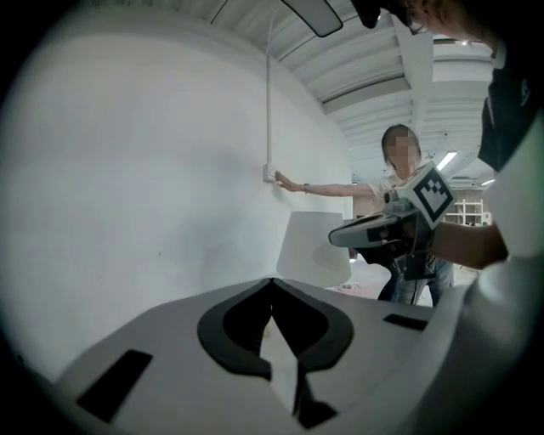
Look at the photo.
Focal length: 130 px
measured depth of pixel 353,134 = 1921 millimeters
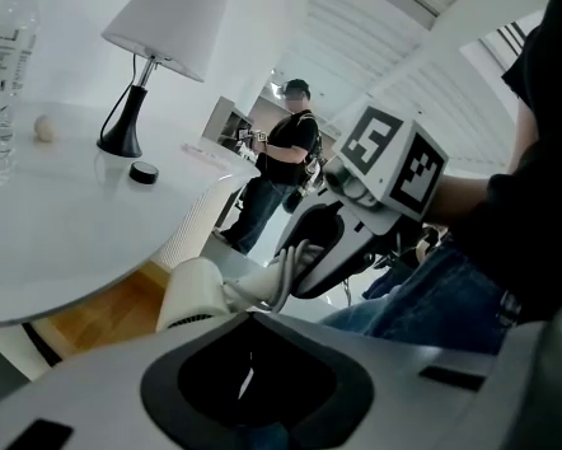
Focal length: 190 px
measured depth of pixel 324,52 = 2288 millimeters
